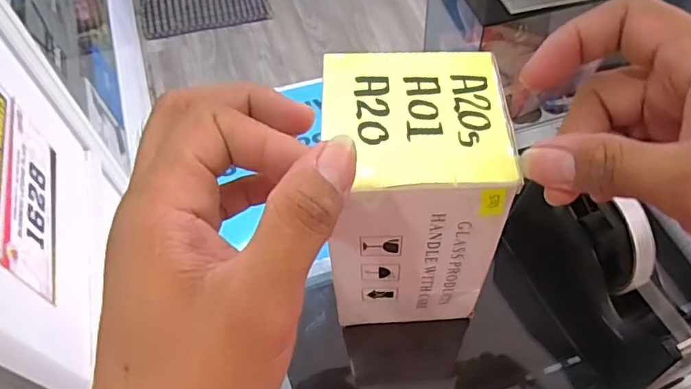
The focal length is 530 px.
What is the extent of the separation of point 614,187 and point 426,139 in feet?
0.32

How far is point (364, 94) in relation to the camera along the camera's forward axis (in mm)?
284

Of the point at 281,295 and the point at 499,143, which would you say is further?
the point at 499,143

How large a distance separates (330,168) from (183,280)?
60mm

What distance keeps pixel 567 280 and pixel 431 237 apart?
13.9cm

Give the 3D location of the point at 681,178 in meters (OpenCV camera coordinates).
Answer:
(0.112, -0.006, 0.168)

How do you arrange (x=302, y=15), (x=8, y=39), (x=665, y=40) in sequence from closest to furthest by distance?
(x=665, y=40) < (x=8, y=39) < (x=302, y=15)

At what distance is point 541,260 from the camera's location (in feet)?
1.25

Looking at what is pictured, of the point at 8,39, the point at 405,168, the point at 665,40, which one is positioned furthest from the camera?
the point at 8,39

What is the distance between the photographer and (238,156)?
19.8 centimetres

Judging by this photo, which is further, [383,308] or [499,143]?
[383,308]

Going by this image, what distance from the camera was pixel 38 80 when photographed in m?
1.00

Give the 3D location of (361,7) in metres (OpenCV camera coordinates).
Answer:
(0.071, -0.721, 2.113)

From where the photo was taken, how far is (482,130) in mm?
266

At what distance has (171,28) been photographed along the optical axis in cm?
214.5

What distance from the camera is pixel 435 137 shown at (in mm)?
266

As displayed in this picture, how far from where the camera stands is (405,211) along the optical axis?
0.872 feet

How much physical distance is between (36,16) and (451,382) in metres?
1.04

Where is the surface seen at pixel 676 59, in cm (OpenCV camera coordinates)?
(12.0, -4.9, 18.4)

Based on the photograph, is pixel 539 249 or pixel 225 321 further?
pixel 539 249

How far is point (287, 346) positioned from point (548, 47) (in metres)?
0.16

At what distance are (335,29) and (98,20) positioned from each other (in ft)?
2.64

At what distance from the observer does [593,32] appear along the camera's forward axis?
20.6 cm
